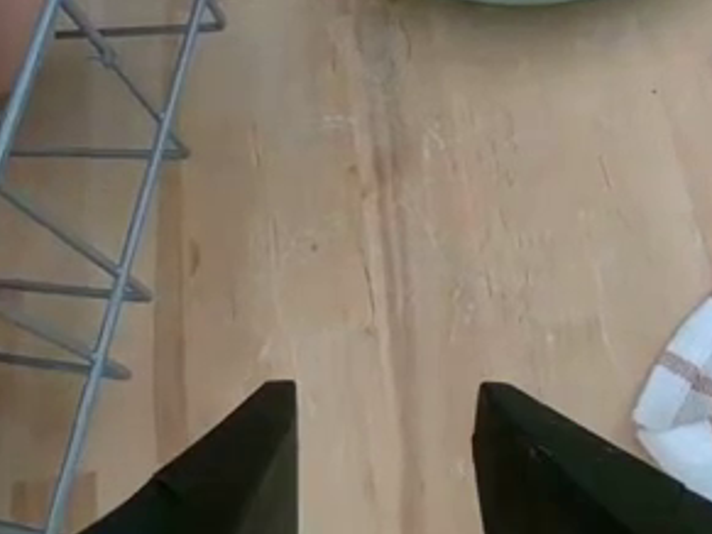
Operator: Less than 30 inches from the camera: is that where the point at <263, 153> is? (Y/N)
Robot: Y
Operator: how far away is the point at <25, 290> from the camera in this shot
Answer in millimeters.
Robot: 384 millimeters
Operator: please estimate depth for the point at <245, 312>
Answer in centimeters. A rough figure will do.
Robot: 35 centimeters
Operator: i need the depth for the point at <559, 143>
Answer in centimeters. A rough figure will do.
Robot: 35 centimeters
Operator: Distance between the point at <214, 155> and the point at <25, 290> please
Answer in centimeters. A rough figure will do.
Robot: 12 centimeters
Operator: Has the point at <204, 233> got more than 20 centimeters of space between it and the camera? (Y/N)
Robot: Y
